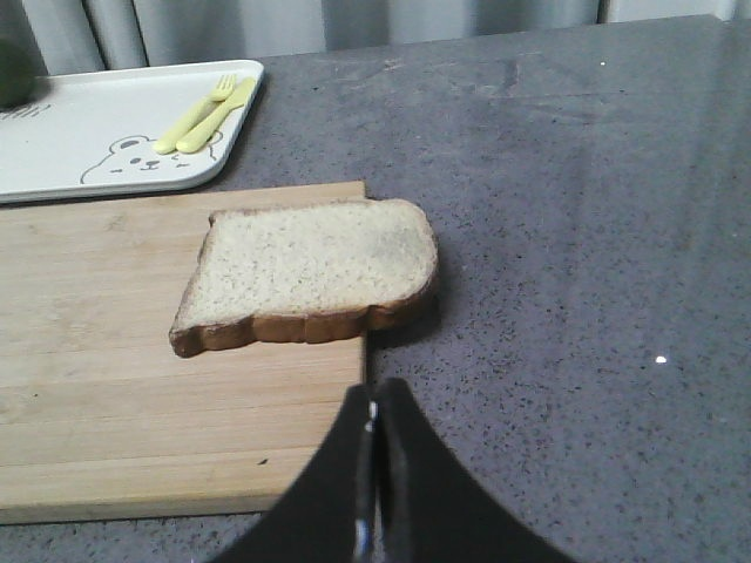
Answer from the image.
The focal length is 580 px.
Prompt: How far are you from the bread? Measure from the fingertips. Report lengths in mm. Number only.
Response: 200

